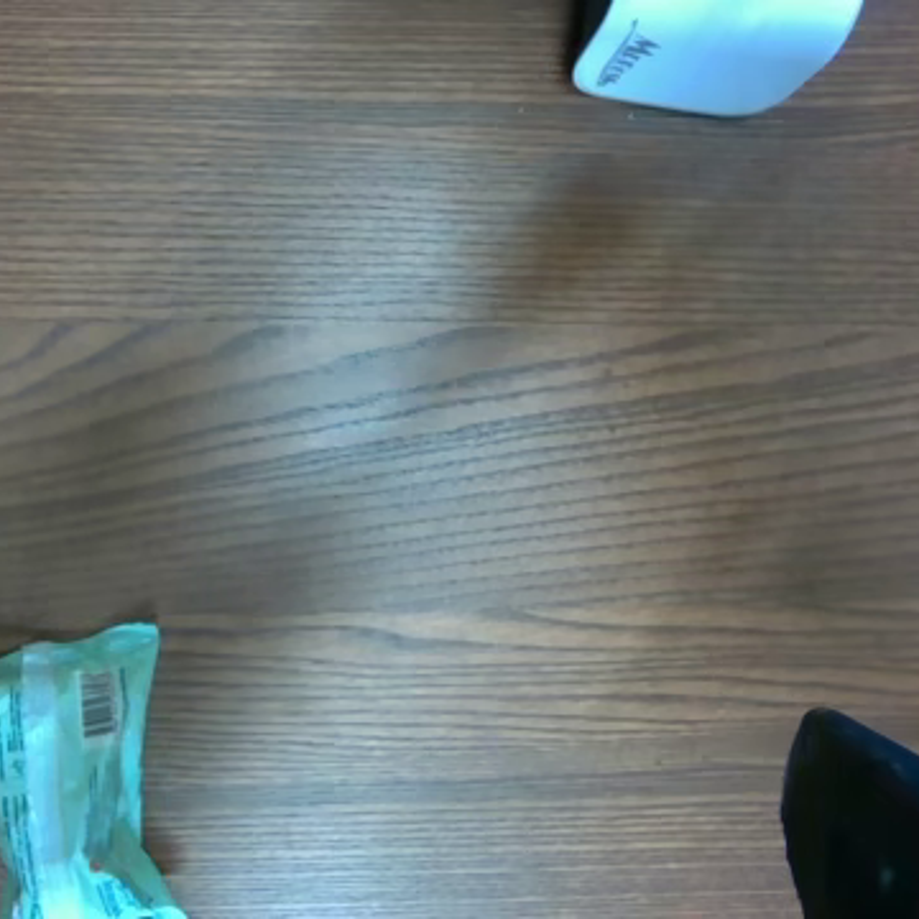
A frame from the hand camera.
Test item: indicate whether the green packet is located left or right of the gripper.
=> Looks like left.
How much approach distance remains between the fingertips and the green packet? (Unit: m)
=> Around 0.167 meters forward.
